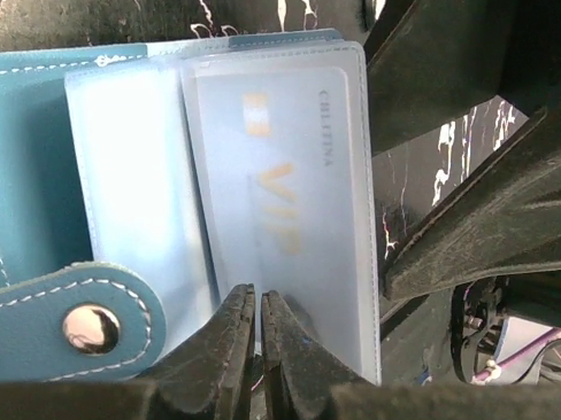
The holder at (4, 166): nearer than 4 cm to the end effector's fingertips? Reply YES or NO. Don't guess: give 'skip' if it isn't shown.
NO

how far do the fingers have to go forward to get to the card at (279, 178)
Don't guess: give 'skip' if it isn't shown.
1.5 cm

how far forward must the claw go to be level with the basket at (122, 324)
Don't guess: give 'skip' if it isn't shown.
skip

